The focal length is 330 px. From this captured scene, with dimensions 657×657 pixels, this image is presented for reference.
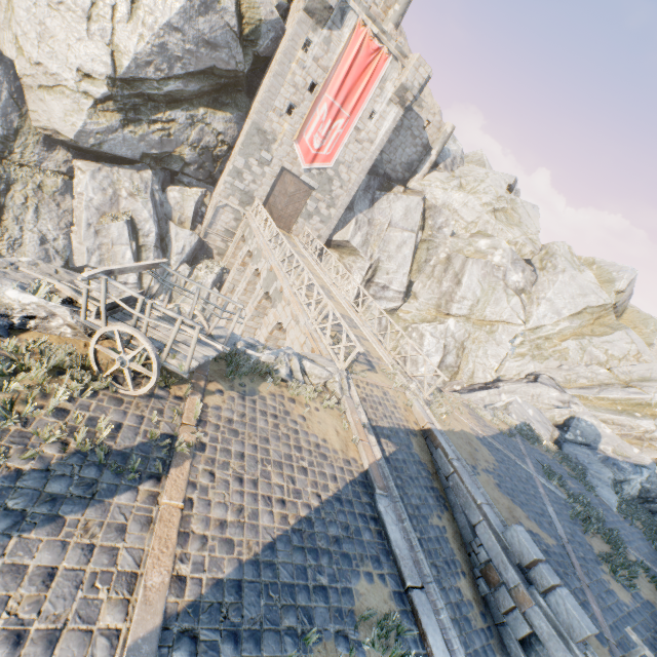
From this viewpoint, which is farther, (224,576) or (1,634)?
(224,576)

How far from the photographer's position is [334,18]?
65.0 ft

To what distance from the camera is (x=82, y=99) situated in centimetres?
1750

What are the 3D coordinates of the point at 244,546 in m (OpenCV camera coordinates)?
(-1.16, 3.01, 4.54)

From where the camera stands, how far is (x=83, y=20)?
1655 centimetres

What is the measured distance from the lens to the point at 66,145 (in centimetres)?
1881

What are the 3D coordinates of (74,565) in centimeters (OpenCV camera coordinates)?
(-265, 247, 343)

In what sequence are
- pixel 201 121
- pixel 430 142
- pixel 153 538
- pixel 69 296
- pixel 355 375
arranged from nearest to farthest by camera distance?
pixel 153 538 → pixel 69 296 → pixel 355 375 → pixel 201 121 → pixel 430 142

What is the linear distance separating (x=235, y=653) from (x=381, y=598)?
7.89 ft

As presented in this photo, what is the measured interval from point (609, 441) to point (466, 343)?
10.6m

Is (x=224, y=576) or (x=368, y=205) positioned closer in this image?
(x=224, y=576)

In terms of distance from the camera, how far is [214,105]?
21.6 metres

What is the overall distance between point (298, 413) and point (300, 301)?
7144mm

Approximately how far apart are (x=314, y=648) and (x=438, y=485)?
21.6ft

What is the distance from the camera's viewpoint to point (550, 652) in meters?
6.43

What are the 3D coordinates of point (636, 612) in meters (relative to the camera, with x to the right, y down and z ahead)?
(8.22, 7.56, 8.75)

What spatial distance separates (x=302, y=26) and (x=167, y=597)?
86.0 feet

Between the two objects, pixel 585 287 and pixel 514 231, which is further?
pixel 514 231

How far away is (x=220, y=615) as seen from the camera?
3.76m

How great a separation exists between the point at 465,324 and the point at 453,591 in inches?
877

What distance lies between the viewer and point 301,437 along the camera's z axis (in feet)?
23.1

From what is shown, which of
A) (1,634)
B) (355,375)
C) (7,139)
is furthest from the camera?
(7,139)

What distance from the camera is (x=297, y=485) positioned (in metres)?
5.93
